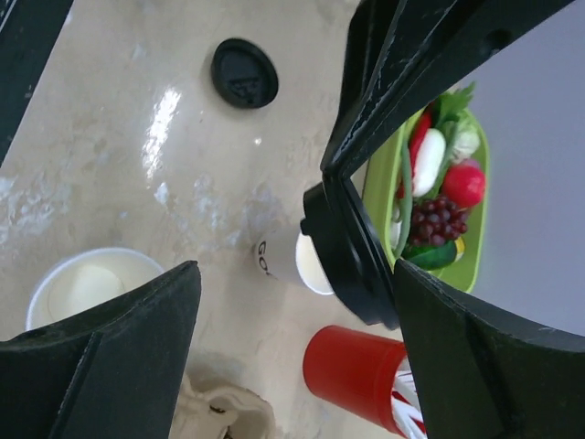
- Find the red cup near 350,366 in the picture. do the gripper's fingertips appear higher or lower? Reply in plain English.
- In the picture, the gripper's fingertips appear higher than the red cup near 350,366.
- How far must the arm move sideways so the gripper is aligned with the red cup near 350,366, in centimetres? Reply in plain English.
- 6 cm right, more or less.
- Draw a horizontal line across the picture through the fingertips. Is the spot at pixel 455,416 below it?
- Yes.
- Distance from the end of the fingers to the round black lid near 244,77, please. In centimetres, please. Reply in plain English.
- It's 38 cm.
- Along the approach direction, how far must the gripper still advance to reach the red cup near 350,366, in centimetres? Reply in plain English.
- 7 cm.
